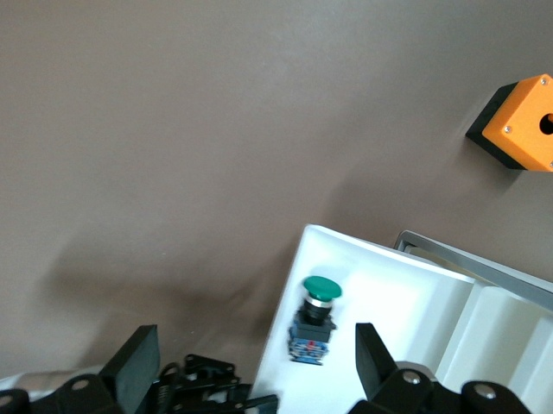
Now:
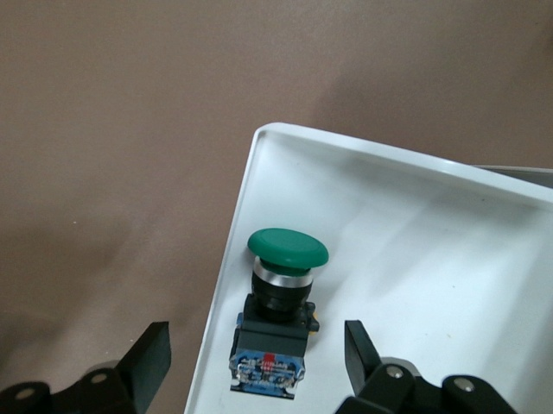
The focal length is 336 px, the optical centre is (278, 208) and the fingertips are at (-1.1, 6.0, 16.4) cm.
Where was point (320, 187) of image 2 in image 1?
[336, 253]
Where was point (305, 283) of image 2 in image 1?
[330, 305]
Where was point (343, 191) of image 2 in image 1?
[348, 256]
